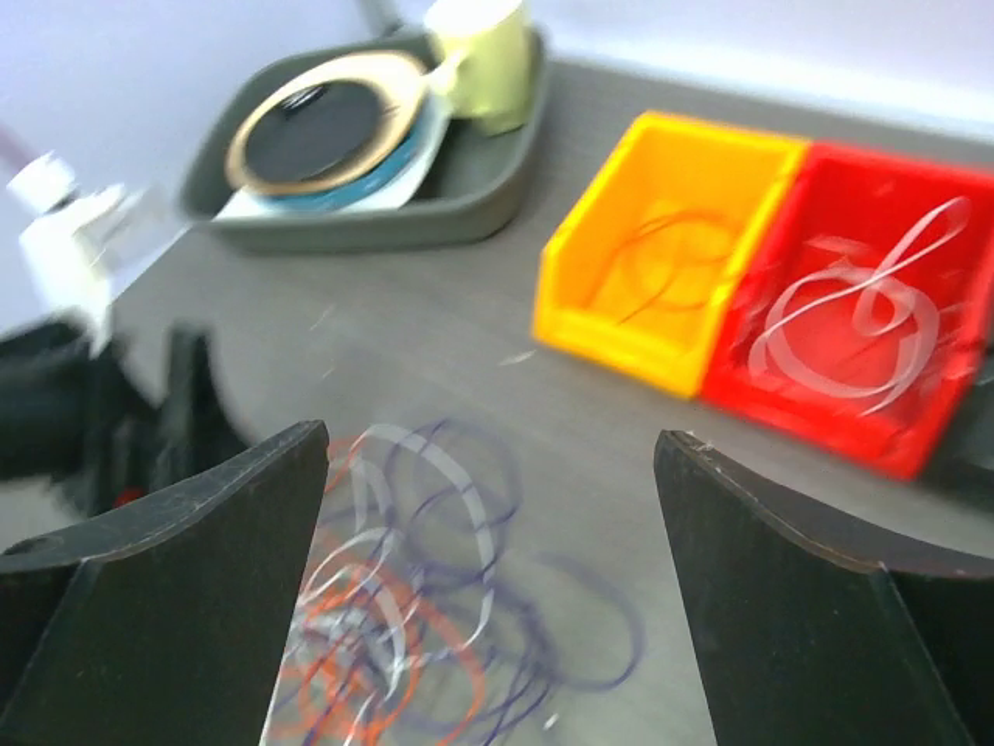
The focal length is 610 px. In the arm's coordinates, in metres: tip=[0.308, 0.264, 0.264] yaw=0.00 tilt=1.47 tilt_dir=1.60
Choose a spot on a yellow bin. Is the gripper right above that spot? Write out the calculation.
Yellow bin: at (646, 260)
Where the gripper would land: (598, 638)
Offset right in the picture ≈ 0.061 m
Offset up in the picture ≈ 0.269 m
Picture right, in the arm's axes = (cos(yaw), sin(yaw)) = (cos(0.00), sin(0.00)) = (1.000, 0.000)
Picture up, in the arm's axes = (-sin(yaw), cos(yaw)) = (0.000, 1.000)
Move = offset right * picture right + offset up * picture up = 0.061 * (1.000, 0.000) + 0.269 * (0.000, 1.000) = (0.061, 0.269) m
Goal = tip + move = (0.308, 0.264) + (0.061, 0.269) = (0.369, 0.533) m
Distance to move = sqrt(0.061^2 + 0.269^2) = 0.276 m
Lined up (within 0.02 m)? 0.276 >= 0.02, so no
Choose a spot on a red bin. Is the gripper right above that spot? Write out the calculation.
Red bin: at (854, 334)
Where the gripper would land: (598, 638)
Offset right in the picture ≈ 0.184 m
Offset up in the picture ≈ 0.175 m
Picture right, in the arm's axes = (cos(yaw), sin(yaw)) = (cos(0.00), sin(0.00)) = (1.000, 0.000)
Picture up, in the arm's axes = (-sin(yaw), cos(yaw)) = (0.000, 1.000)
Move = offset right * picture right + offset up * picture up = 0.184 * (1.000, 0.000) + 0.175 * (0.000, 1.000) = (0.184, 0.175) m
Goal = tip + move = (0.308, 0.264) + (0.184, 0.175) = (0.492, 0.439) m
Distance to move = sqrt(0.184^2 + 0.175^2) = 0.254 m
Lined up (within 0.02 m)? 0.254 >= 0.02, so no
